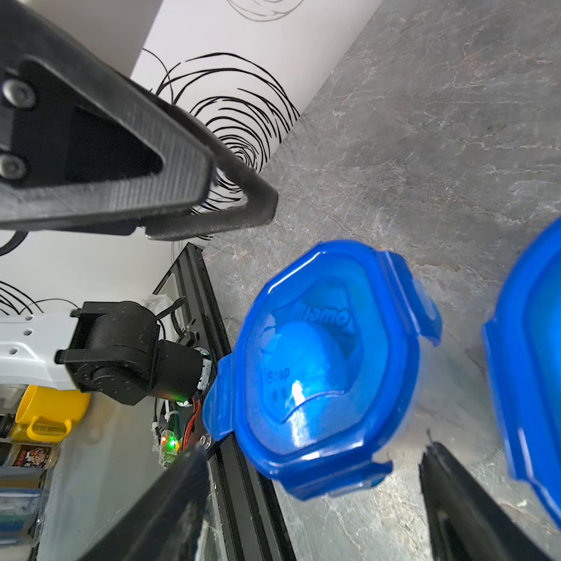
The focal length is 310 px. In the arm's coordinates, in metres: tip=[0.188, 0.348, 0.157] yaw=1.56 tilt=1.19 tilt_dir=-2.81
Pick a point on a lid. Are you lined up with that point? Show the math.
Lid: at (311, 392)
Where the gripper would land, going straight down: (324, 459)
Error right in the image ≈ -0.005 m
Error up in the image ≈ 0.019 m
Image right, in the arm's axes = (cos(yaw), sin(yaw)) = (cos(1.56), sin(1.56)) = (0.011, 1.000)
Image up, in the arm's axes = (-sin(yaw), cos(yaw)) = (-1.000, 0.011)
Move = error right * image right + error up * image up = -0.005 * (0.011, 1.000) + 0.019 * (-1.000, 0.011) = (-0.019, -0.005) m
Target = tip + move = (0.188, 0.348) + (-0.019, -0.005) = (0.169, 0.343) m
Distance to move = sqrt((-0.019)^2 + (-0.005)^2) = 0.01965 m
Lined up (within 0.02 m)? 0.01965 < 0.02, so yes
